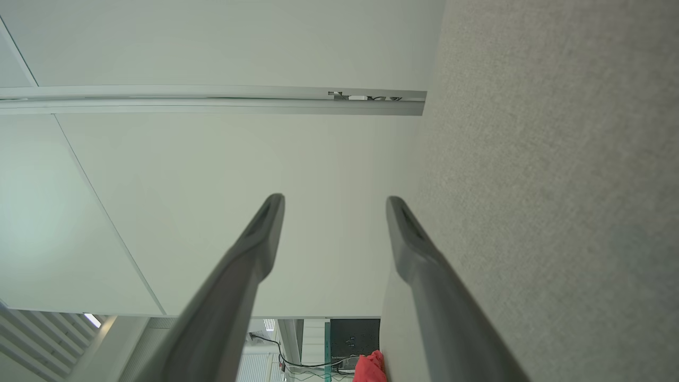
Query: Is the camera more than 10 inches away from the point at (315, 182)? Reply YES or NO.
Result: YES
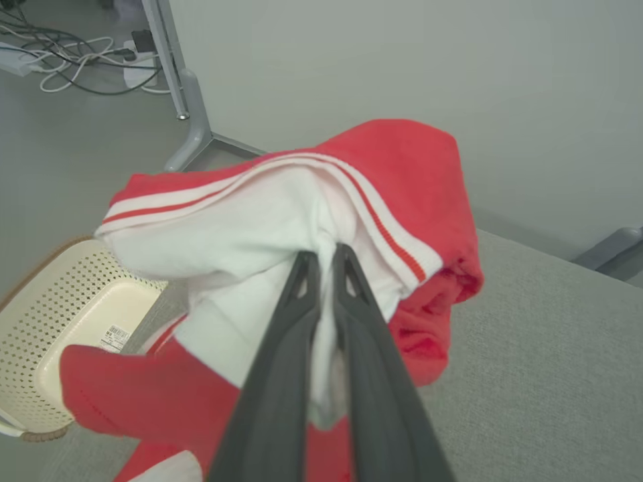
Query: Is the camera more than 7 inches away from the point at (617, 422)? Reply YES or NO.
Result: YES
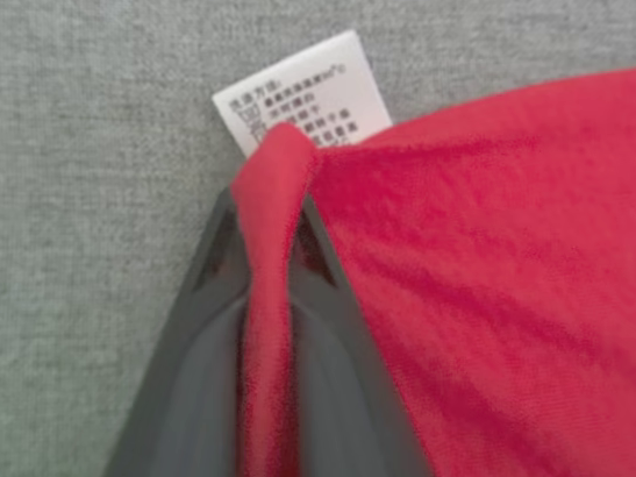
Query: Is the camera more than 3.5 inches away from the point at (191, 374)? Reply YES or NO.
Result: NO
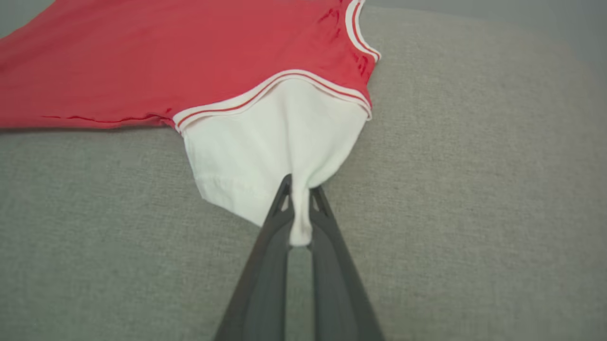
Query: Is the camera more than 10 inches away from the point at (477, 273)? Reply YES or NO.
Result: NO
